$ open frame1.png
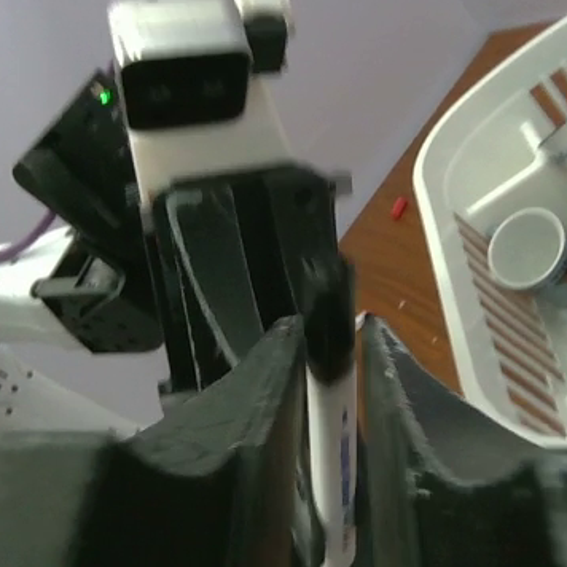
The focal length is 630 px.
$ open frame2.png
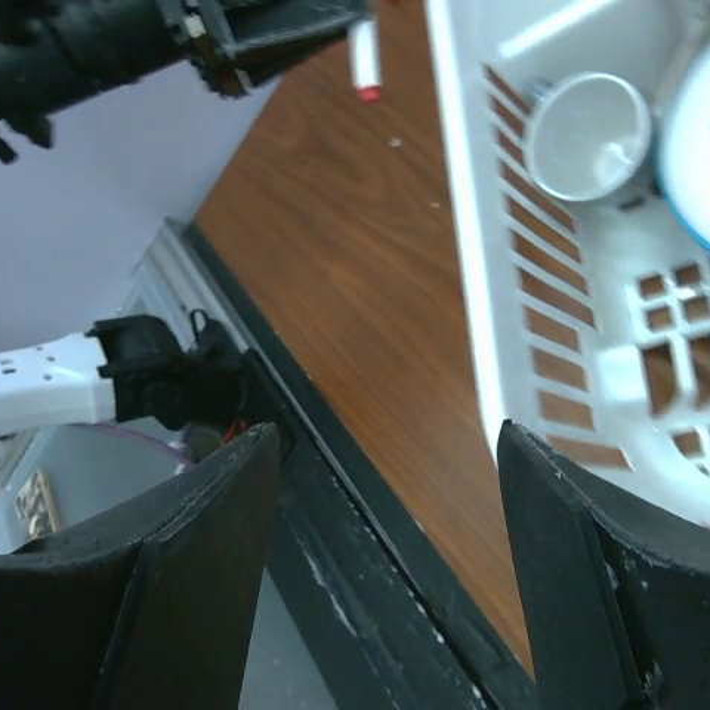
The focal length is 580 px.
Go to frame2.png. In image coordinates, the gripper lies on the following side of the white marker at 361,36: right.
